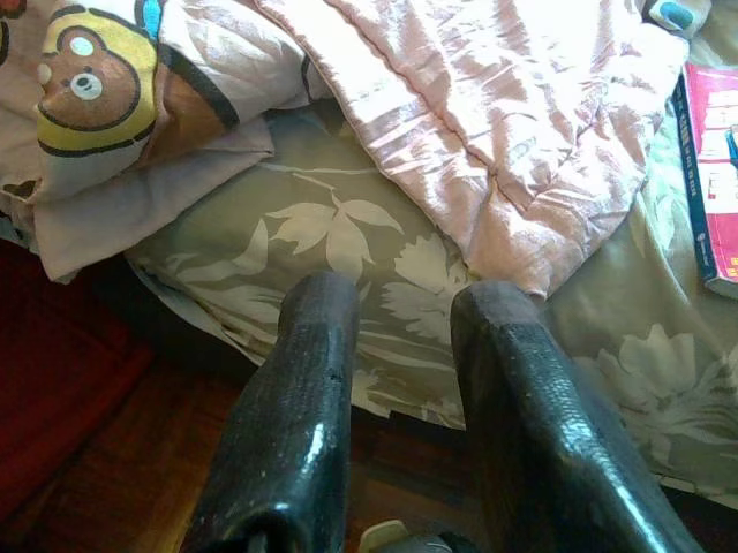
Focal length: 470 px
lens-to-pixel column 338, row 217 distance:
11.9in
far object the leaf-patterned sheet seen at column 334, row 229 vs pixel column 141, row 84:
the leaf-patterned sheet seen at column 334, row 229
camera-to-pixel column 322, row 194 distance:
11.8in
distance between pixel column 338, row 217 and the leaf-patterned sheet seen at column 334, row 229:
0.3in
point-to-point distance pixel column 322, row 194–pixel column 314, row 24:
4.0in
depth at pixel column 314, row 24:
11.0in
